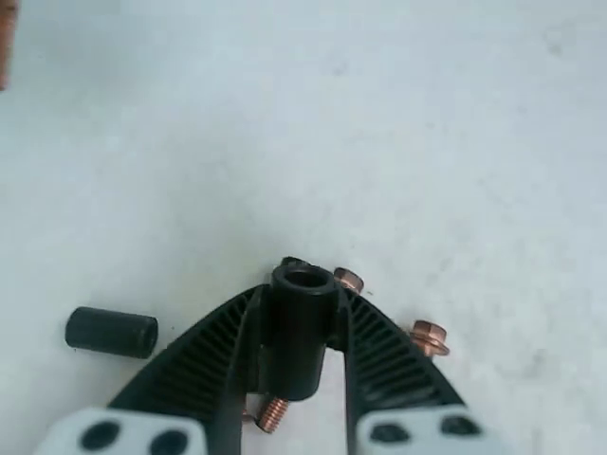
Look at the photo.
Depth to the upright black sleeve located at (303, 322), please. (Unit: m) About 0.120m
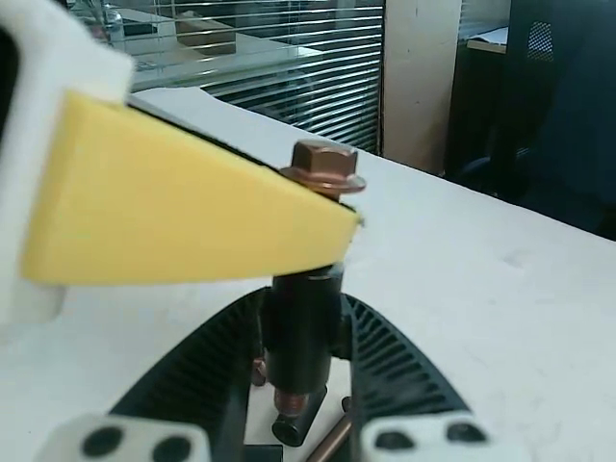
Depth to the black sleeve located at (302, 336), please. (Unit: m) About 0.122m
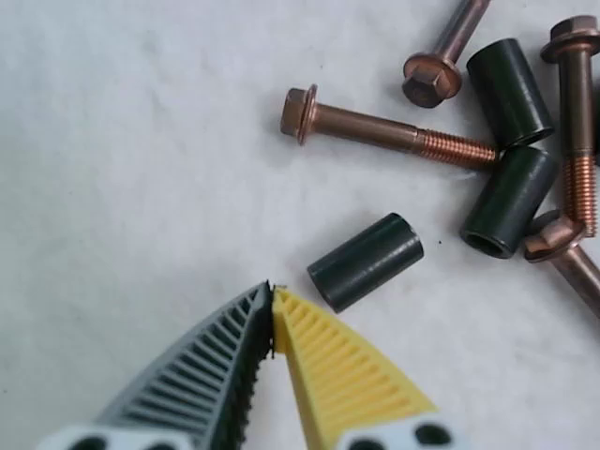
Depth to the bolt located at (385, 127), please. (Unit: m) About 0.145m
